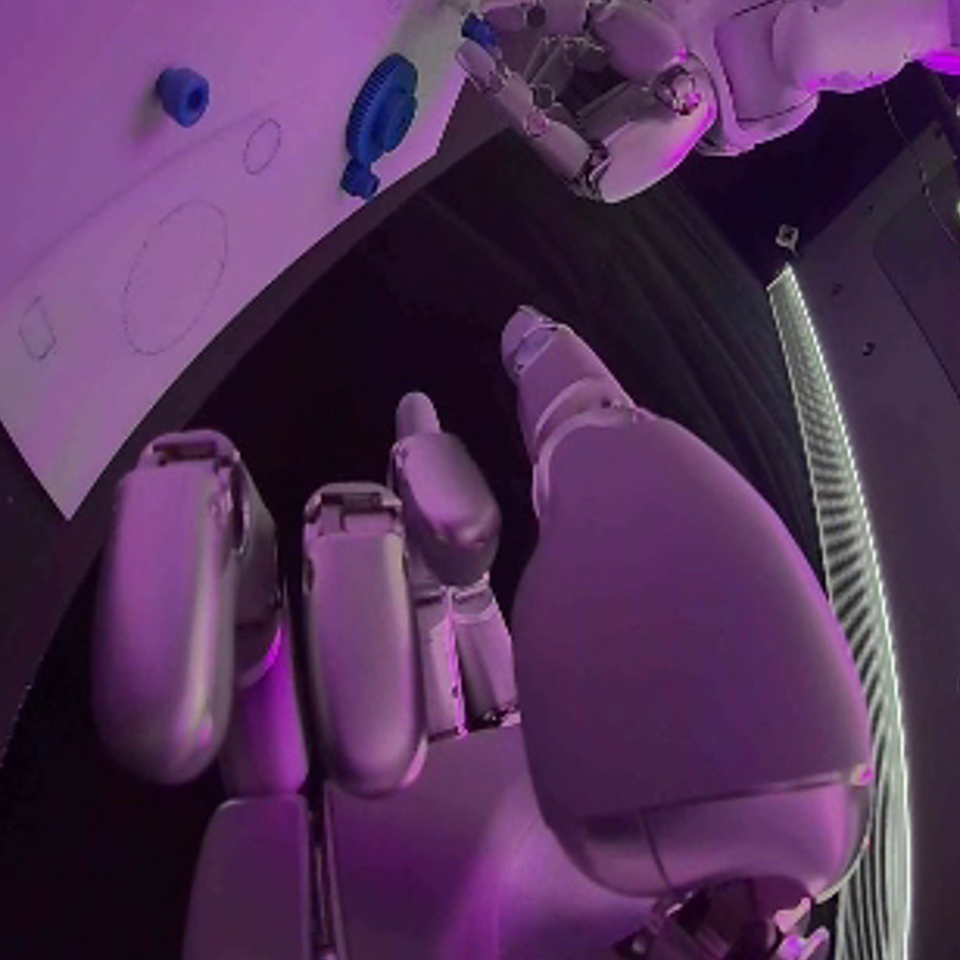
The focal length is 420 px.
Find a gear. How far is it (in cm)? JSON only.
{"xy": [381, 107], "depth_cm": 20.7}
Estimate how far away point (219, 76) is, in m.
0.101
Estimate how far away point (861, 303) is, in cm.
201.1
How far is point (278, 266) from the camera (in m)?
0.226
